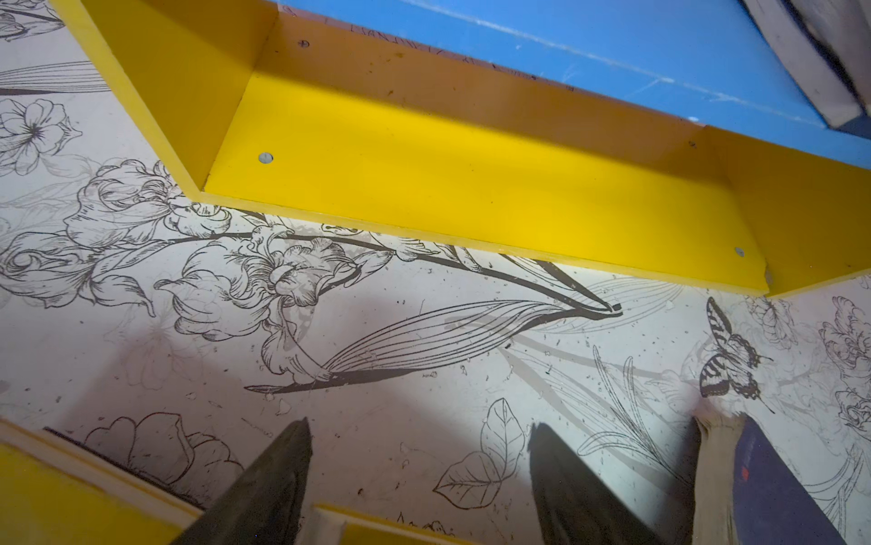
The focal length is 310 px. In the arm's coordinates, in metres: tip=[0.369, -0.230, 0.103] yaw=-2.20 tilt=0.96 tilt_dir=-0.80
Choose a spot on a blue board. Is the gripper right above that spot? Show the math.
Blue board: at (682, 57)
Where the gripper would land: (377, 439)
Offset right in the picture ~ 0.104 m
Offset up in the picture ~ 0.134 m
Picture right, in the arm's axes = (cos(yaw), sin(yaw)) = (cos(-2.20), sin(-2.20)) = (-0.589, -0.808)
Picture up, in the arm's axes = (-sin(yaw), cos(yaw)) = (0.808, -0.589)
Move = offset right * picture right + offset up * picture up = 0.104 * (-0.589, -0.808) + 0.134 * (0.808, -0.589) = (0.047, -0.163) m
Goal = tip + move = (0.369, -0.230) + (0.047, -0.163) = (0.416, -0.393) m
Length of the move = sqrt(0.047**2 + (-0.163)**2) = 0.170 m
Lined up (within 0.02 m)? 0.170 >= 0.02, so no
